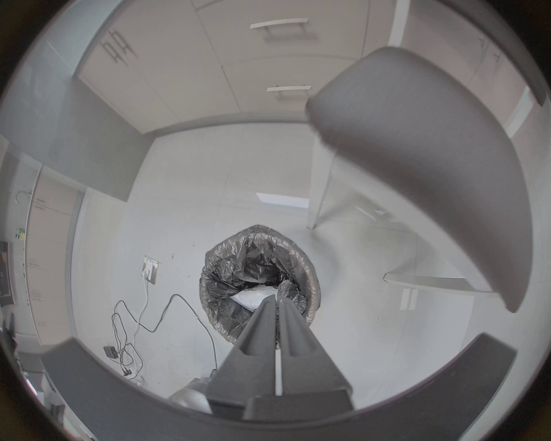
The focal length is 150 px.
How far does the camera sit from the spot at (x=195, y=176)?
A) 31.1 cm
B) 65.4 cm
C) 14.8 cm
=> B)
Distance, the spot at (x=185, y=340) to the spot at (x=366, y=165)?
A) 82.0 cm
B) 141.9 cm
C) 27.3 cm
D) 47.3 cm
=> A)
The spot at (x=185, y=340) is further than the spot at (x=366, y=165) by how much?
A) 19.8 cm
B) 74.1 cm
C) 38.3 cm
=> C)
